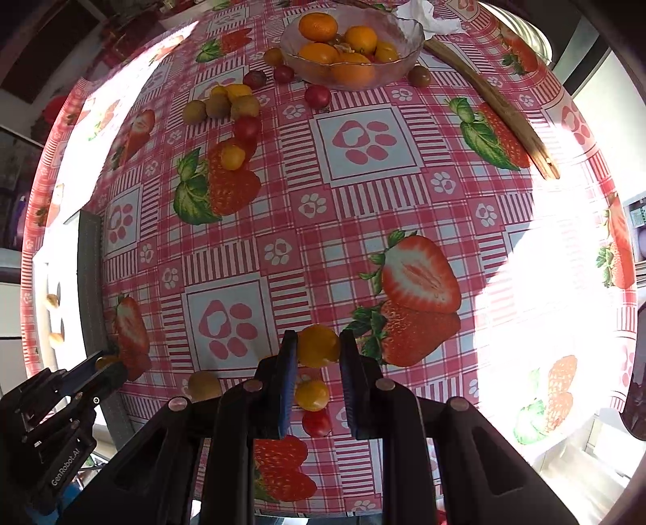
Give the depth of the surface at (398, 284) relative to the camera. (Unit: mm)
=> 157 mm from the camera.
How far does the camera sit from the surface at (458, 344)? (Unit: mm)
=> Estimated at 147 mm.
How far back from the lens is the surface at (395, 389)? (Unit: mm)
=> I'd estimate 69 mm.
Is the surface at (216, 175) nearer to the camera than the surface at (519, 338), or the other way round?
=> The surface at (519, 338), I think.
